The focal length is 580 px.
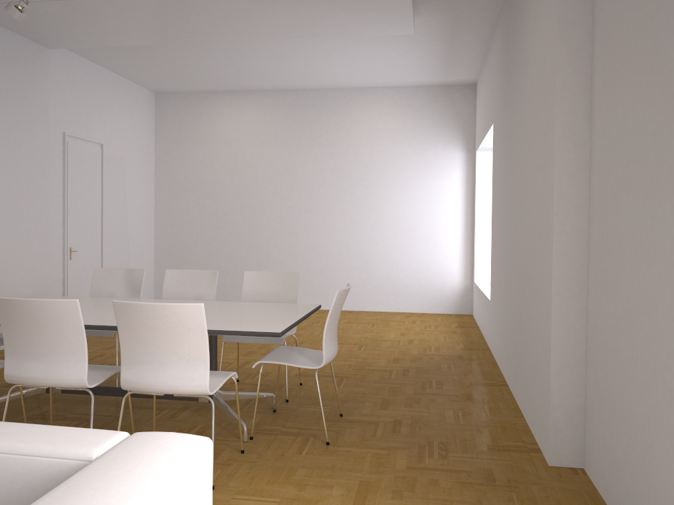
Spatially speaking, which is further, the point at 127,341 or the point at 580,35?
the point at 580,35

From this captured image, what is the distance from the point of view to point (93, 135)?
25.9ft

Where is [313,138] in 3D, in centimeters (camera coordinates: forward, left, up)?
(924, 37, 162)

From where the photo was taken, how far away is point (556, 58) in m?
3.17

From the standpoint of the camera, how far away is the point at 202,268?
9.57m

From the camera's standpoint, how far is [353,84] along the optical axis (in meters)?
8.93

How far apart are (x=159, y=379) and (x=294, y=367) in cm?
258

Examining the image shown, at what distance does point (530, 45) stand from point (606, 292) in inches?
78.9

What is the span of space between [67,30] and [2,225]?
6.99 feet

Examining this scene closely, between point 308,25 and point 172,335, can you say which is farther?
point 308,25

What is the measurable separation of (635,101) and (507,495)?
6.30 feet

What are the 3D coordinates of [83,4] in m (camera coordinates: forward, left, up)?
(5.36, 2.32, 2.16)

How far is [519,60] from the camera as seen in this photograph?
4.49 meters

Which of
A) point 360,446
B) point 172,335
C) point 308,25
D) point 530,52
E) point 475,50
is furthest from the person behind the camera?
point 475,50

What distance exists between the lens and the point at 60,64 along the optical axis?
7194 mm

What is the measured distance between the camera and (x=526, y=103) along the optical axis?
4.13 m

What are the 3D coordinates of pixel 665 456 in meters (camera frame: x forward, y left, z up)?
(2.09, -1.18, -0.78)

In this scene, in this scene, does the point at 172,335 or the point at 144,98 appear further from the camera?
the point at 144,98

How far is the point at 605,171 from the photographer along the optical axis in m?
2.86

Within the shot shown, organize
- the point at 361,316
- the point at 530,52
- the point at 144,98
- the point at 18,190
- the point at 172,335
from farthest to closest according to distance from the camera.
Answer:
1. the point at 144,98
2. the point at 361,316
3. the point at 18,190
4. the point at 530,52
5. the point at 172,335

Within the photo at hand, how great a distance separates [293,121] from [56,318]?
6774 millimetres

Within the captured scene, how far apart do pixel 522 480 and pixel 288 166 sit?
697cm

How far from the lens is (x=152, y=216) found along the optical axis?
962 centimetres
